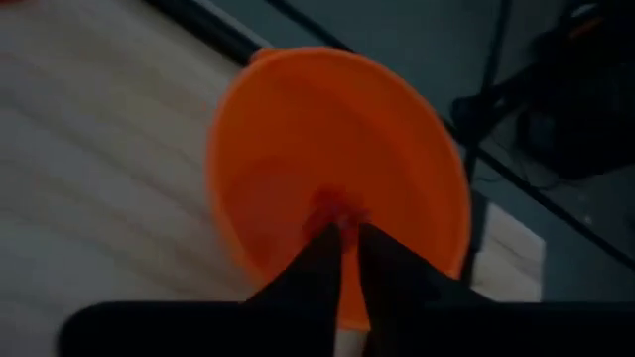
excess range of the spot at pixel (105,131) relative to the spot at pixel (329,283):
15.9 cm
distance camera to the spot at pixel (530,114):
173.3 cm
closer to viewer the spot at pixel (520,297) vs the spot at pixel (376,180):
the spot at pixel (376,180)
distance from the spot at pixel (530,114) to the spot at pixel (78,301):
204.9 cm
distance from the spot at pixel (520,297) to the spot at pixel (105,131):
41.2 cm
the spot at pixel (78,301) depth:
19.0 cm
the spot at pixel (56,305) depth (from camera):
18.5 cm
